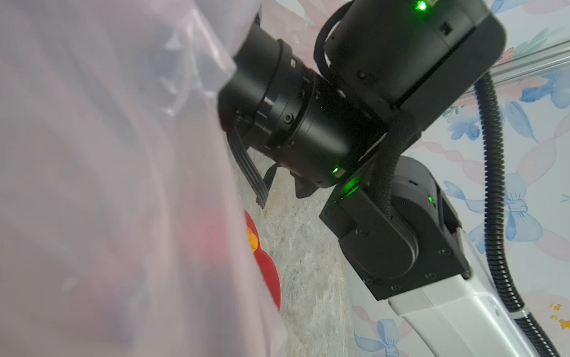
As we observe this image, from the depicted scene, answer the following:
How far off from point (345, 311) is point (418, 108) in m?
0.644

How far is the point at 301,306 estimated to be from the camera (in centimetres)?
51.9

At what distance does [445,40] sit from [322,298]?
1.773ft

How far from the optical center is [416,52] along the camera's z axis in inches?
5.61

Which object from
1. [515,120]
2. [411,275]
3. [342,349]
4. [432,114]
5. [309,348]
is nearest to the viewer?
[432,114]

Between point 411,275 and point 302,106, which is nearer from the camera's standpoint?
point 302,106

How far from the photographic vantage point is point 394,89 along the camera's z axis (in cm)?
15.2

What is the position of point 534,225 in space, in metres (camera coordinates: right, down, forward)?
(0.523, 0.097, 0.661)

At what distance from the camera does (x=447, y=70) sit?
0.473 ft

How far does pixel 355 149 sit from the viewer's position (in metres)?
0.184

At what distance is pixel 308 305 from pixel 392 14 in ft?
1.612

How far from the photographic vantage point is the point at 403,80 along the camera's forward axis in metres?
0.149

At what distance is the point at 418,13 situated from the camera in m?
0.137

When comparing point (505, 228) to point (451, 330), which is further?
point (505, 228)

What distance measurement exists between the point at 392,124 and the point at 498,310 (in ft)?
0.442

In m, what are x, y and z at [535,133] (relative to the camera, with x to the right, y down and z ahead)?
(0.543, -0.087, 0.707)

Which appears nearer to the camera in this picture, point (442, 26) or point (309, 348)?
point (442, 26)

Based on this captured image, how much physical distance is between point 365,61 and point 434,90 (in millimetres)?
34

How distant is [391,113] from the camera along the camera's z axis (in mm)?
160

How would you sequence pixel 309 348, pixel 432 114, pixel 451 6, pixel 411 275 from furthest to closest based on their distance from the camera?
pixel 309 348 > pixel 411 275 > pixel 432 114 > pixel 451 6

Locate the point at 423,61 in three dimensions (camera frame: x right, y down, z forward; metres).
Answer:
(0.060, -0.047, 0.144)

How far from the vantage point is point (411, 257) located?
17.1 centimetres

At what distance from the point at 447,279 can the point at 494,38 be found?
0.123 metres
